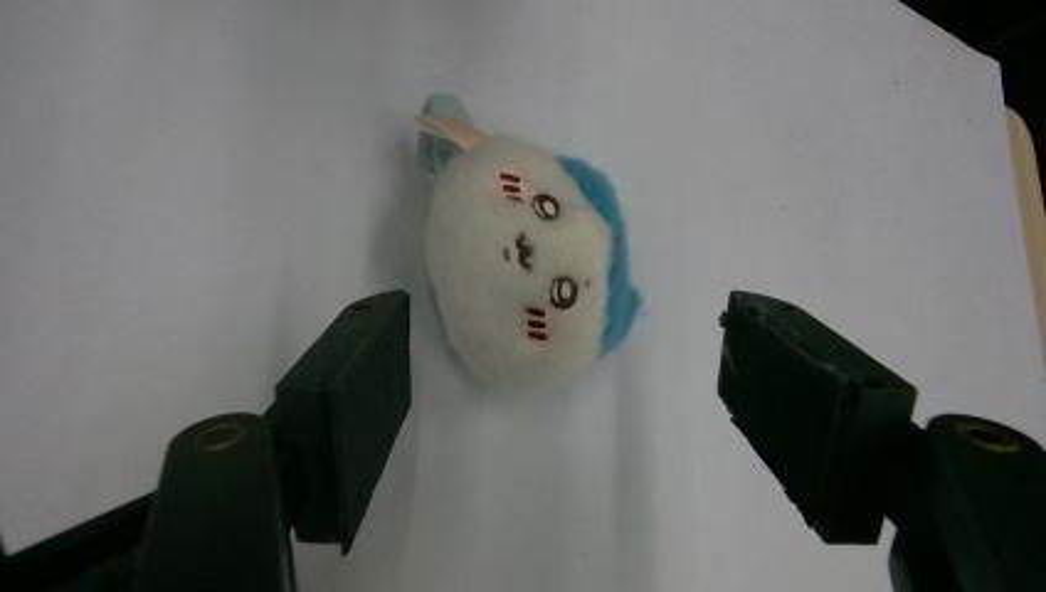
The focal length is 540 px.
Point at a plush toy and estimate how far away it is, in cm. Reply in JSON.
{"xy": [536, 292], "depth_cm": 12.0}
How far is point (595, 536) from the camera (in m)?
0.154
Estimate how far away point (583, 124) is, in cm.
18.0
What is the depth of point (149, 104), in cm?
12.2
